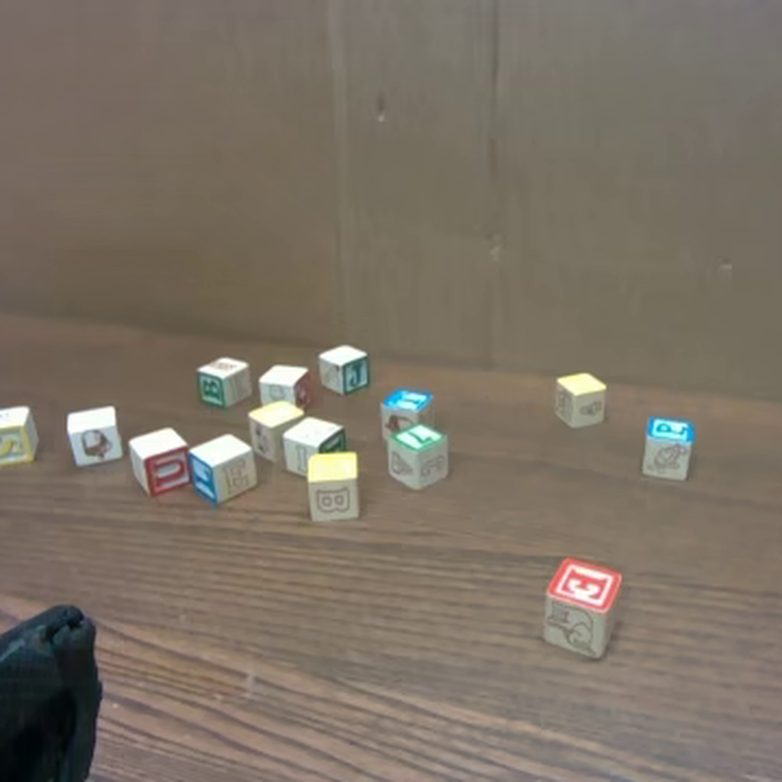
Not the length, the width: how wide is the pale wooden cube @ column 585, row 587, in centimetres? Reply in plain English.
Around 3.2 cm, I'd say.
